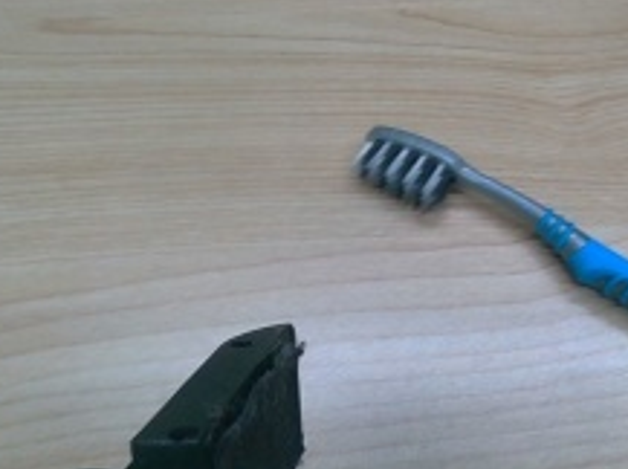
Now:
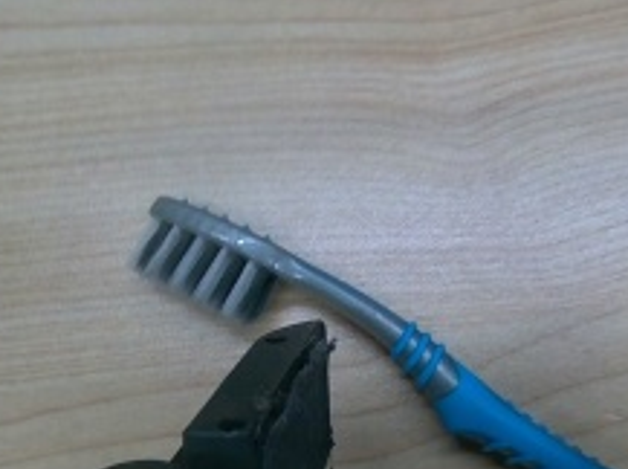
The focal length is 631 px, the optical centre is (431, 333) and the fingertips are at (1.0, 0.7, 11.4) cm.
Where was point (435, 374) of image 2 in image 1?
[568, 240]
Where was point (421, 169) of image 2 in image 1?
[542, 134]
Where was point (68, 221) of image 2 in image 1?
[298, 148]
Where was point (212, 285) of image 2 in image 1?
[413, 178]
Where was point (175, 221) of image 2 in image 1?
[387, 138]
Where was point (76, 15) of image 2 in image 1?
[304, 33]
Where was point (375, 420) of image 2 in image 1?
[520, 279]
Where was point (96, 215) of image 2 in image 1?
[319, 146]
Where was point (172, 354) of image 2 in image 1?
[373, 230]
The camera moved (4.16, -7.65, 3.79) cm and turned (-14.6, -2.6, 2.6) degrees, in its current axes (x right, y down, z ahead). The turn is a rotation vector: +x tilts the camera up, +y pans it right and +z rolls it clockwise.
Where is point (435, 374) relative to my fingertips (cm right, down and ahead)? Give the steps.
Match in image 1: (568, 240)
Lens distortion: small
With the camera's turn undone = (568, 240) rotated by (14.6, 2.6, -2.6) degrees = (602, 56)
Shift in y = 56 - 374 = -318 px
Pixels from centre = 56 - 333 = -277 px
Depth = (focal length · move down - pixels from centre · move ahead) / shift = (631 · (-7.65) - (-277) · 3.79) / (-318) = (-4827.15 - (-1049.83)) / (-318) = -3777.32 / (-318) = 11.9 cm
Right of the camera = (x - centre x) · depth / focal length = (435 - 431) · 11.9 / 631 = 0.1 cm
Down from the camera = (y - centre y) · depth / focal length = (374 - 333) · 11.9 / 631 = 0.8 cm
From the fingertips = (right, down, depth) - fingertips = (0.1, 0.8, 11.9) - (1.0, 0.7, 11.4) = (-0.9, 0.1, 0.5) cm
Between the fingers? maybe
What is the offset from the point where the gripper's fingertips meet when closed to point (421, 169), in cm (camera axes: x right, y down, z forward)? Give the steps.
Match in image 1: (542, 134)
Lens distortion: small
With the camera's turn undone = (542, 134) rotated by (14.6, 2.6, -2.6) degrees = (574, -73)
Shift in y = -73 - 169 = -242 px
Pixels from centre = -73 - 333 = -406 px
Depth = (focal length · move down - pixels from centre · move ahead) / shift = (631 · (-7.65) - (-406) · 3.79) / (-242) = (-4827.15 - (-1538.74)) / (-242) = -3288.41 / (-242) = 13.6 cm
Right of the camera = (x - centre x) · depth / focal length = (421 - 431) · 13.6 / 631 = -0.2 cm
Down from the camera = (y - centre y) · depth / focal length = (169 - 333) · 13.6 / 631 = -3.5 cm
From the fingertips = (right, down, depth) - fingertips = (-0.2, -3.5, 13.6) - (1.0, 0.7, 11.4) = (-1.2, -4.2, 2.2) cm
Between the fingers? no
